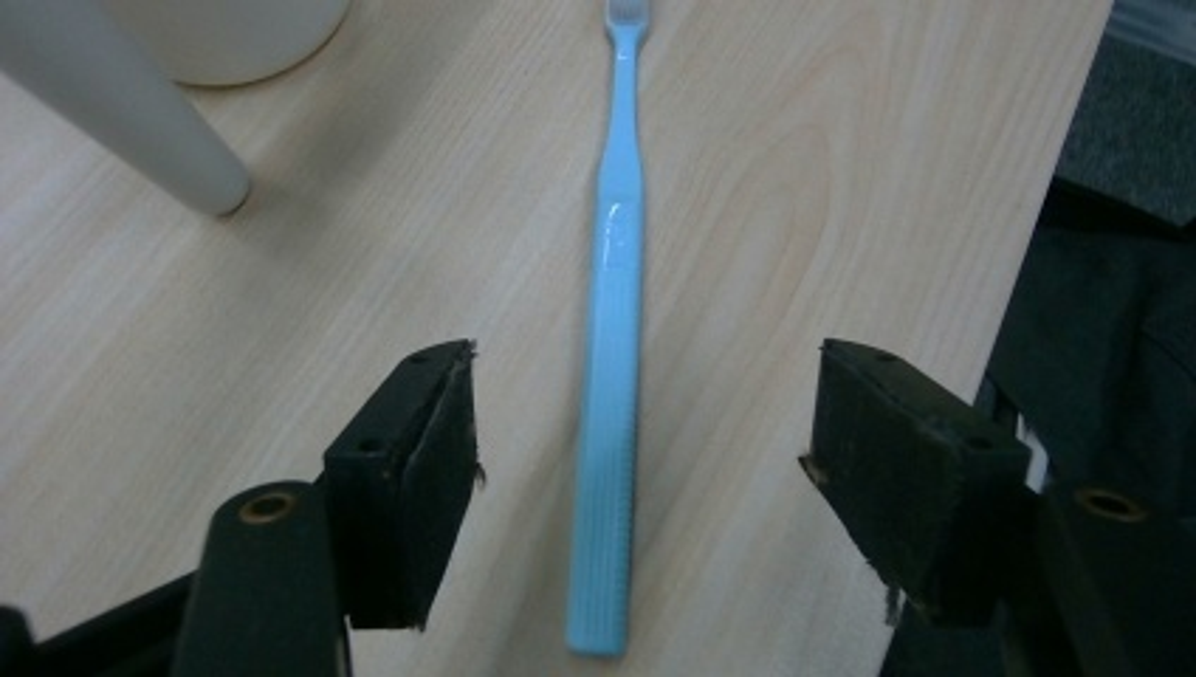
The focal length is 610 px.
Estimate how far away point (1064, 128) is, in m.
0.169
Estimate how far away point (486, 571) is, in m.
0.132
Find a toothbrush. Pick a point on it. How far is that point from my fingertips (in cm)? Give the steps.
Where the fingertips would meet: pixel (650, 379), depth ≈ 11.4 cm
Toothbrush: pixel (607, 410), depth ≈ 13.9 cm
Ahead = object depth - fingertip depth = 13.9 - 11.4 = 2.5 cm
Right of the fingertips ≈ -0.7 cm
Down from the fingertips ≈ 0.9 cm
Distance = sqrt(ahead^2 + right^2 + down^2) = sqrt(2.5^2 + (-0.7)^2 + 0.9^2) = 2.7 cm
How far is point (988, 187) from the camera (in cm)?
16.3
